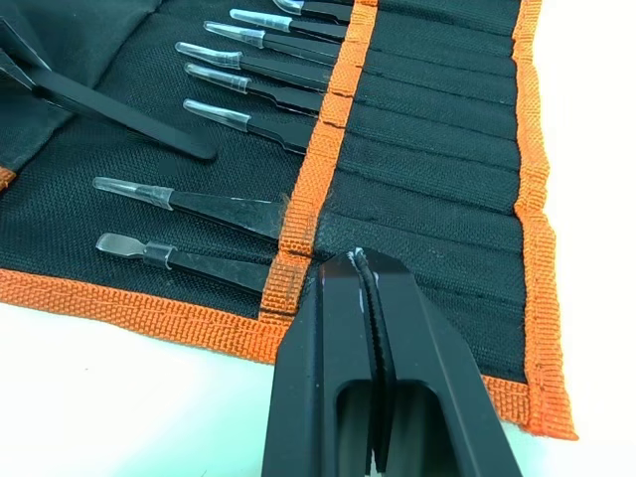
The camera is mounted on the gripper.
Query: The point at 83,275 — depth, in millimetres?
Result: It's roughly 102 millimetres from the lens.
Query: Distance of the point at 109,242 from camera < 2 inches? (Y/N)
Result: N
